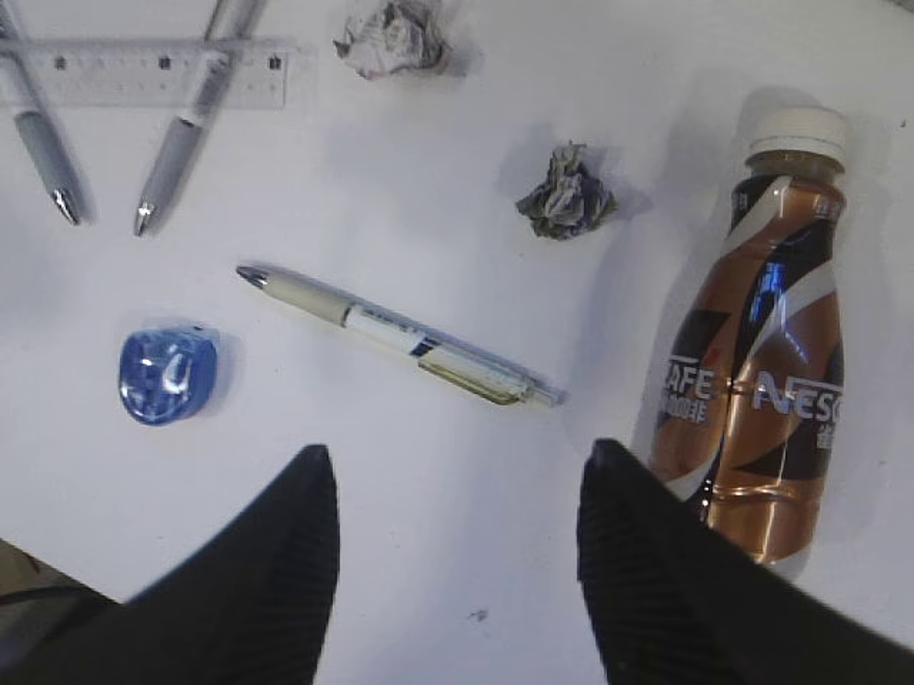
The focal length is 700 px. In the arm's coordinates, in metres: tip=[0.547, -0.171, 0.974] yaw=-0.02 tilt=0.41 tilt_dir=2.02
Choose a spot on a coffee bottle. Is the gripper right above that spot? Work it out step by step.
Coffee bottle: at (750, 406)
Where the gripper would land: (525, 346)
Error right in the image ≈ 0.078 m
Error up in the image ≈ -0.011 m
Image right, in the arm's axes = (cos(yaw), sin(yaw)) = (cos(-0.02), sin(-0.02)) = (1.000, -0.020)
Image up, in the arm's axes = (-sin(yaw), cos(yaw)) = (0.020, 1.000)
Move = error right * image right + error up * image up = 0.078 * (1.000, -0.020) + (-0.011) * (0.020, 1.000) = (0.078, -0.013) m
New position = tip + move = (0.547, -0.171) + (0.078, -0.013) = (0.625, -0.184) m
Distance to move = sqrt(0.078^2 + (-0.013)^2) = 0.079 m
Lined up (within 0.02 m)? 0.079 >= 0.02, so no
